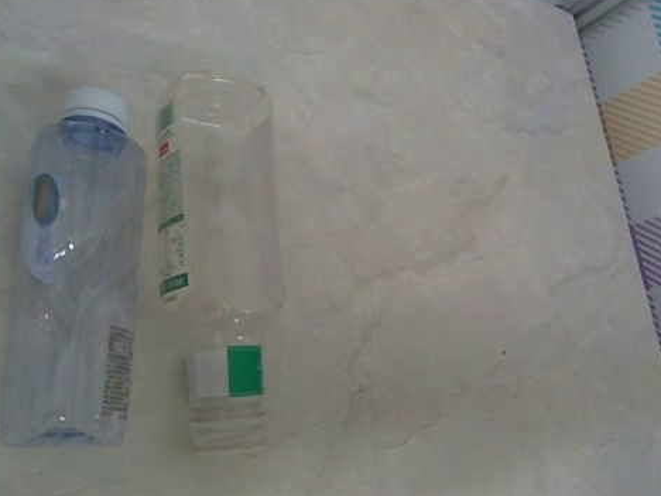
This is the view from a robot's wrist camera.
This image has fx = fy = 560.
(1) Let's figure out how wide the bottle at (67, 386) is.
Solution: Around 5.7 centimeters
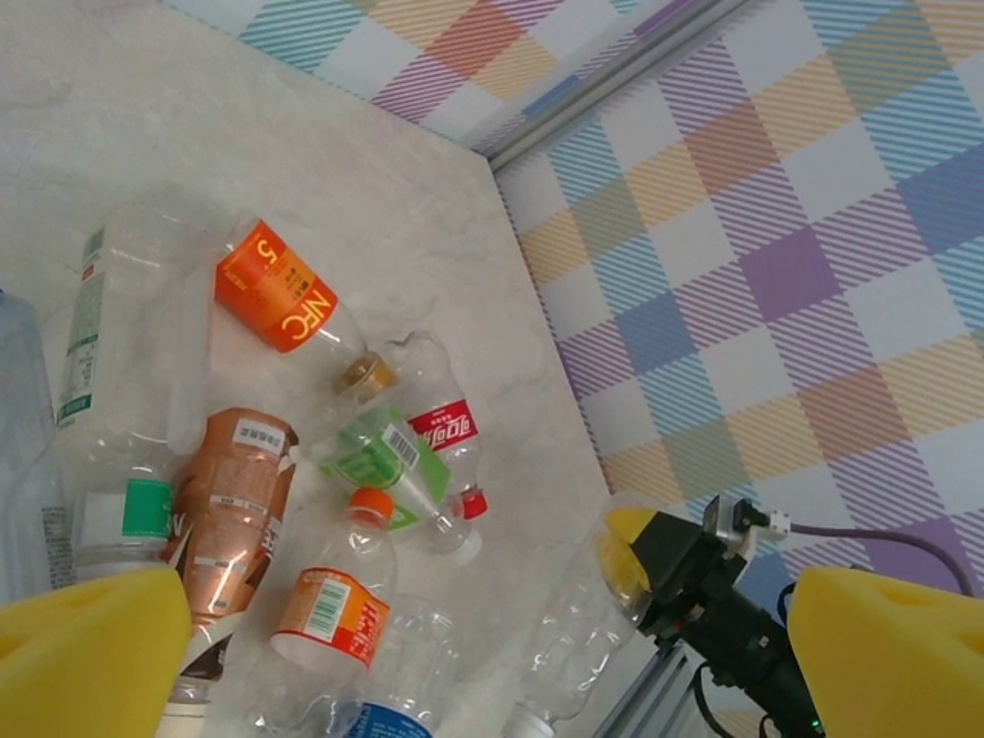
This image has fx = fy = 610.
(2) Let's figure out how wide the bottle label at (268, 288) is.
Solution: Around 7.3 centimeters
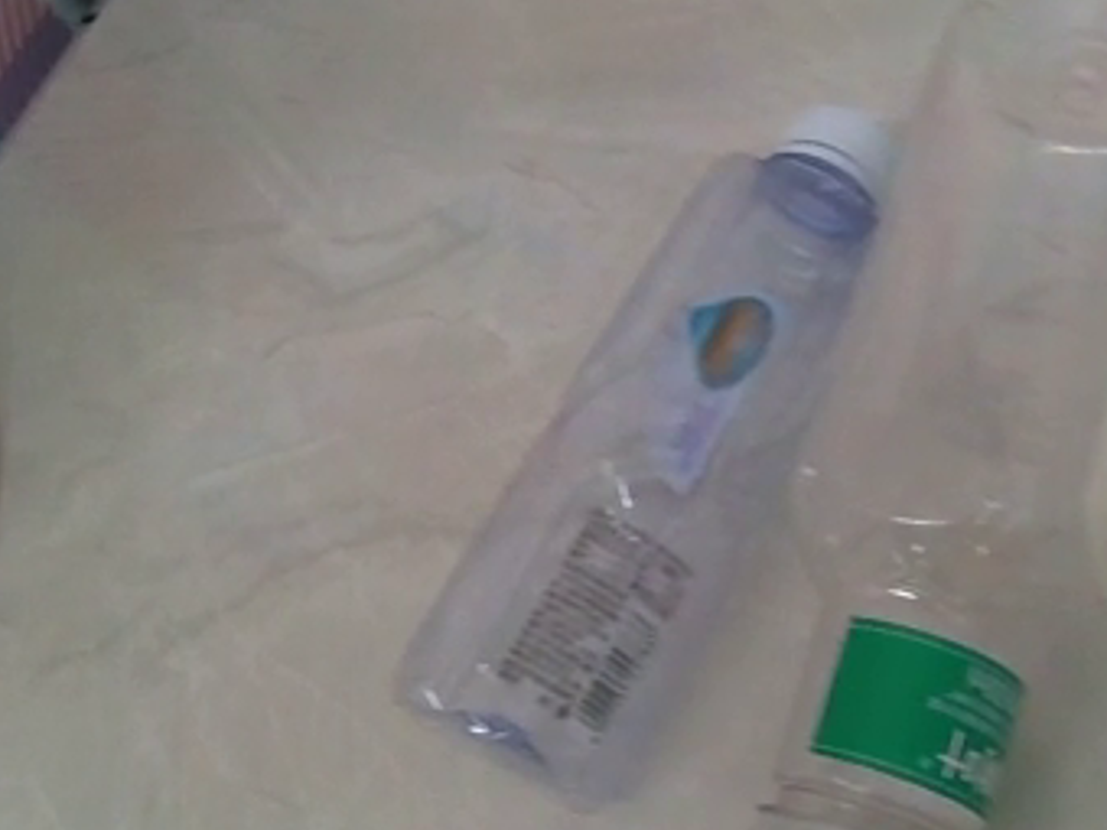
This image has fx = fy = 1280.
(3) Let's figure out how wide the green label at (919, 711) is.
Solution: Around 3.3 centimeters
